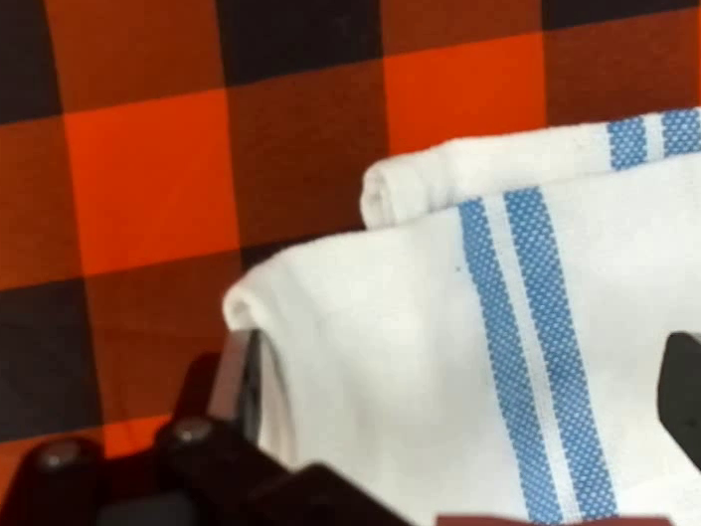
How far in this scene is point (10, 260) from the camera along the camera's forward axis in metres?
0.181

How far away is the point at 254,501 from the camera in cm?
9.3

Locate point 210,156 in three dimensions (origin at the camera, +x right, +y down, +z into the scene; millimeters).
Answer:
(-35, -27, 181)

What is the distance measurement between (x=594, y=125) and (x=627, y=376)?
0.204 ft

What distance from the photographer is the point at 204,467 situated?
10.5cm

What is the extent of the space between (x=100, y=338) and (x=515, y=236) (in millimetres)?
108

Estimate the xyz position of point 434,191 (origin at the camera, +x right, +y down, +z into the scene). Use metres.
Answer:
(0.020, -0.017, 0.176)

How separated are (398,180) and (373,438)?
6.3 cm

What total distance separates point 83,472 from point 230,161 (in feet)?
0.324

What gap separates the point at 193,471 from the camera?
0.104 m

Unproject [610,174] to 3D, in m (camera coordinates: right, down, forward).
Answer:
(0.062, -0.021, 0.179)

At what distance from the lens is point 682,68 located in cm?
18.8

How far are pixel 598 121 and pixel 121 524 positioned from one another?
0.147m

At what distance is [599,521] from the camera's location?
0.184 meters

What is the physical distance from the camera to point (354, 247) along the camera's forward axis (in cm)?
17.4

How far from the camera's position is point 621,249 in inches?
7.11

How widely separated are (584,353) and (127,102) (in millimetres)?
128

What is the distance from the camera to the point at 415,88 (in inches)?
7.22
